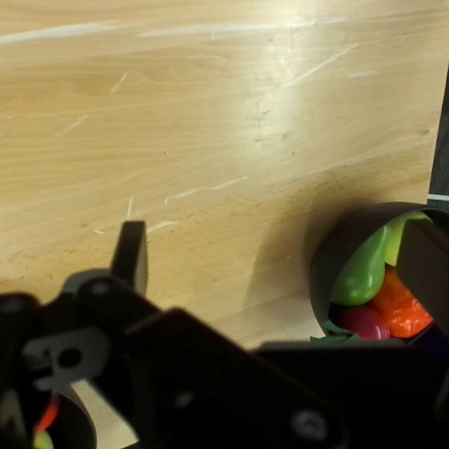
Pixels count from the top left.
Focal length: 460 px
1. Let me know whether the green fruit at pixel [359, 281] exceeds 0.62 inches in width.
Yes
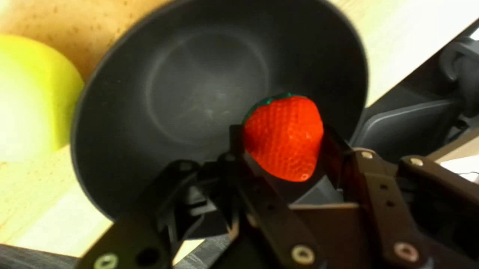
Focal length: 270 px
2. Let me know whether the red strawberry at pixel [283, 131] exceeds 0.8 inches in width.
Yes
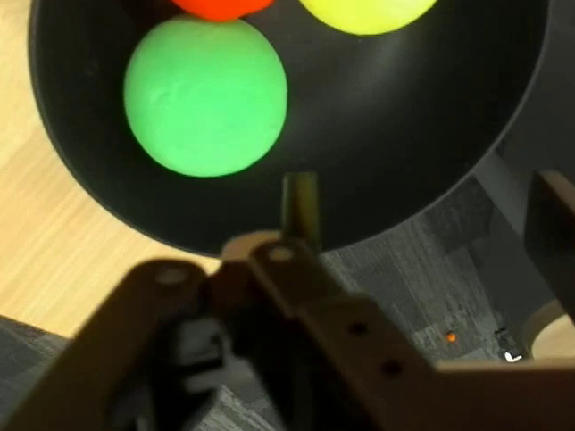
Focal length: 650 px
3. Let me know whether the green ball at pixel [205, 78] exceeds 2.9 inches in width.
No
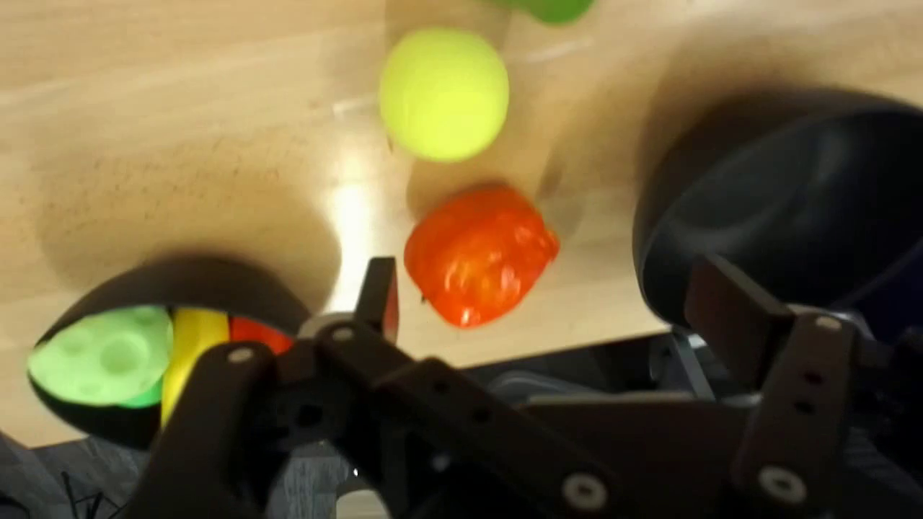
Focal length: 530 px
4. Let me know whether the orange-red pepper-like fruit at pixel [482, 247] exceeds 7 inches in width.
No
